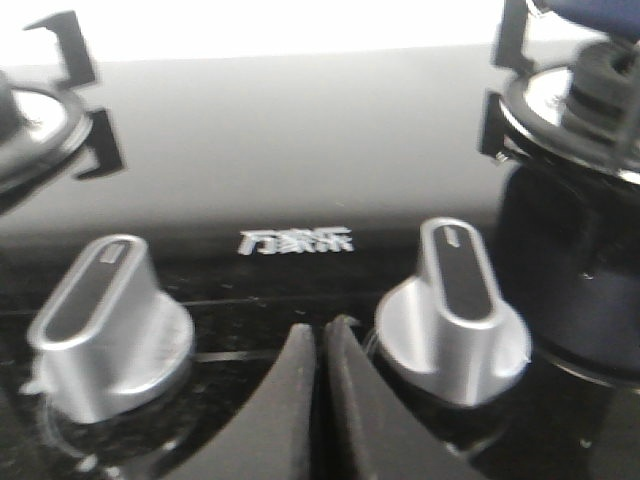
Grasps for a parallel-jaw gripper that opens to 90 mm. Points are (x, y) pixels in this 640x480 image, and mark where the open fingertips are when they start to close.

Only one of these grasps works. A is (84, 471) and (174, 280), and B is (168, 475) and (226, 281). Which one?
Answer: A

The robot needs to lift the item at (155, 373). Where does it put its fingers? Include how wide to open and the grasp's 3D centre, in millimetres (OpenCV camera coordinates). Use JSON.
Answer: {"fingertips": [[12, 425], [215, 309]], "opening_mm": 66, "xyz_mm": [-61, 44, 156]}

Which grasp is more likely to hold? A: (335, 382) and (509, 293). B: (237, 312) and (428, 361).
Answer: A

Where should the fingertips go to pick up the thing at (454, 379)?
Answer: [[343, 326], [562, 368]]

